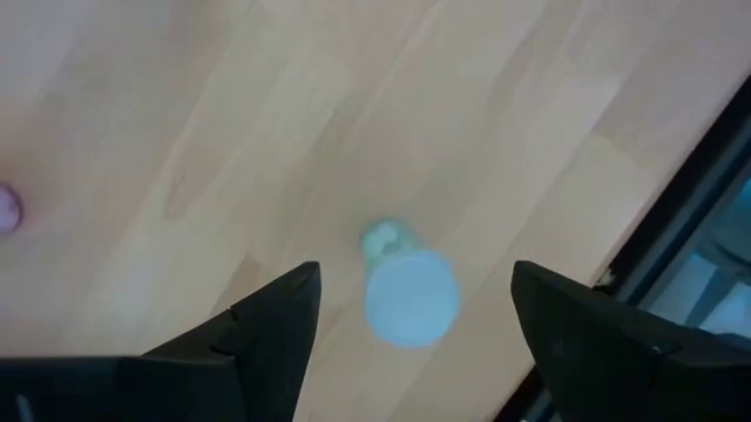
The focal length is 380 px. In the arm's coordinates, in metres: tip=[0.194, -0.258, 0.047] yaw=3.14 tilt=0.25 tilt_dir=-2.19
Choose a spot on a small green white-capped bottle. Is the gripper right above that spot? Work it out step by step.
Small green white-capped bottle: pixel (405, 294)
Spot straight below the gripper: (414, 280)
Error right in the image ≈ -0.004 m
Error up in the image ≈ -0.001 m
Image right, in the arm's axes = (cos(yaw), sin(yaw)) = (cos(3.14), sin(3.14)) = (-1.000, 0.002)
Image up, in the arm's axes = (-sin(yaw), cos(yaw)) = (-0.002, -1.000)
Move = error right · image right + error up · image up = -0.004 · (-1.000, 0.002) + (-0.001) · (-0.002, -1.000) = (0.004, 0.001) m
New position = tip + move = (0.194, -0.258) + (0.004, 0.001) = (0.198, -0.257) m
Length of the move = √(0.004² + 0.001²) = 0.004 m
Lined up (within 0.02 m)? 0.004 < 0.02, so yes
